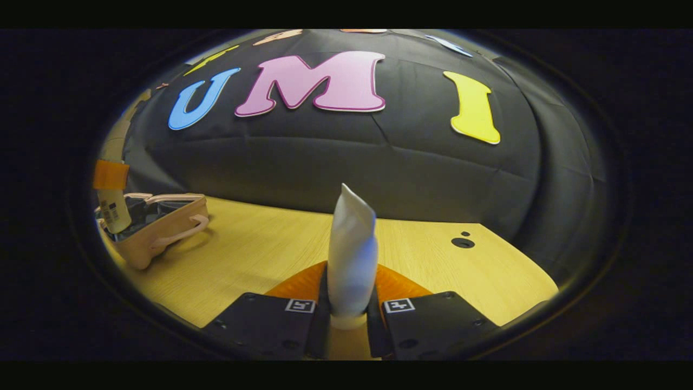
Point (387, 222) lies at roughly 44 centimeters from the camera.
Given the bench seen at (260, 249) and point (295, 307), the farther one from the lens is the bench seen at (260, 249).
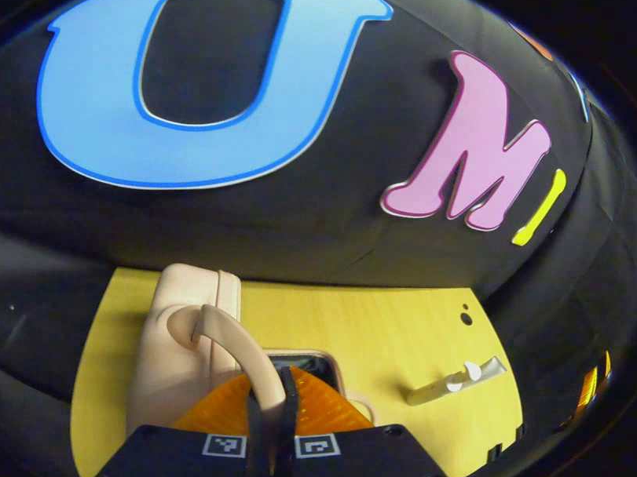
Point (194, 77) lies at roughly 15 centimeters from the camera.
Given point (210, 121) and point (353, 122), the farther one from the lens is point (353, 122).
